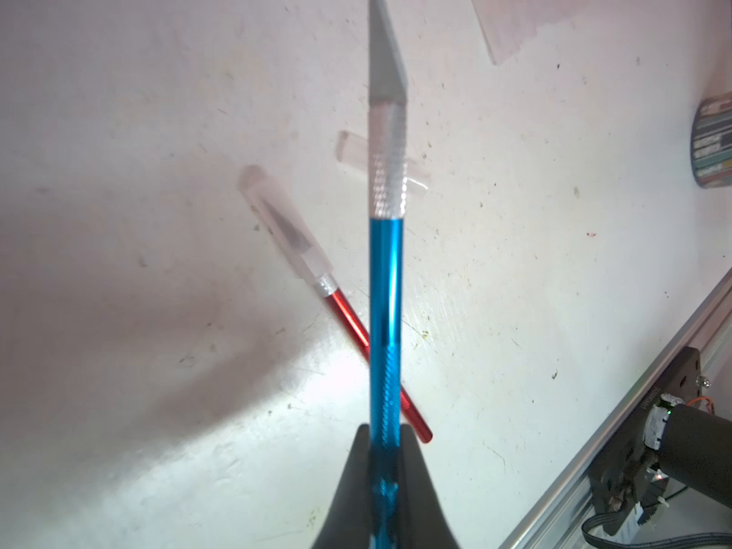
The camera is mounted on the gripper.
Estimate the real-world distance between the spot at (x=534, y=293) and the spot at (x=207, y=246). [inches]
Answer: About 7.3 inches apart.
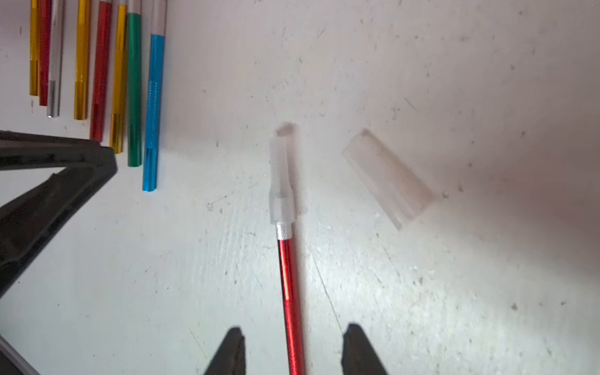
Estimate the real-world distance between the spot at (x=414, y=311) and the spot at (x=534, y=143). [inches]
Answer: About 3.2 inches apart.
